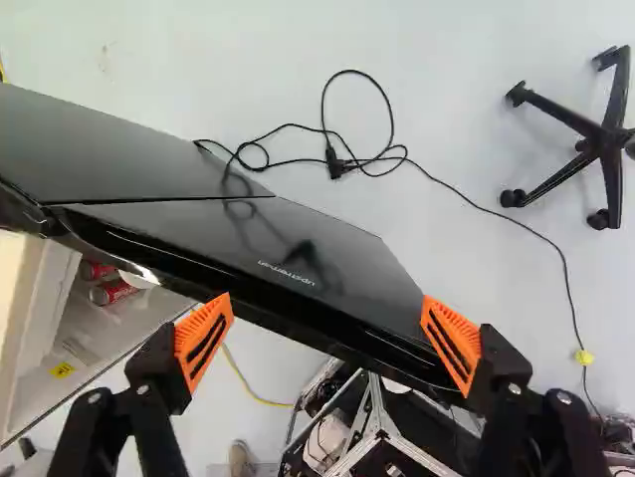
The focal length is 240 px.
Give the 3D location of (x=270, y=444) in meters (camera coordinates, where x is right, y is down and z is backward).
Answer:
(-0.257, 1.120, -1.248)

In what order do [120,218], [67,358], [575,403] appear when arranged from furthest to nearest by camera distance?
[67,358]
[120,218]
[575,403]

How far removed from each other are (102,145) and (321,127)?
28.18 inches

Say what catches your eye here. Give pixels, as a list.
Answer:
- black cable [389,119]

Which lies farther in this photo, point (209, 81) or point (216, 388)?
point (216, 388)

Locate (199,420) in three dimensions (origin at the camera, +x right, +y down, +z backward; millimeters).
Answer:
(-638, 986, -1260)

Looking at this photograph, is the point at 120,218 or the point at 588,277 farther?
the point at 588,277

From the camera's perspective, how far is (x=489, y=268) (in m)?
0.974

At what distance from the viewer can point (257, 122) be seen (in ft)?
3.231

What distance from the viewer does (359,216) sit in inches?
39.28

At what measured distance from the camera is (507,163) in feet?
2.967

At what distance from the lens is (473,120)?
89.4 cm

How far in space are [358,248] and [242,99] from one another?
801 millimetres

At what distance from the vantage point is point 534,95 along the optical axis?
77.6cm

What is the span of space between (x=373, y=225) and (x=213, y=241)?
0.797 meters

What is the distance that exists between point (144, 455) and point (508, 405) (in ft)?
0.453

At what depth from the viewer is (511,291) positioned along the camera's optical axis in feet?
3.211

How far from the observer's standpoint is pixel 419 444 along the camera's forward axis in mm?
623
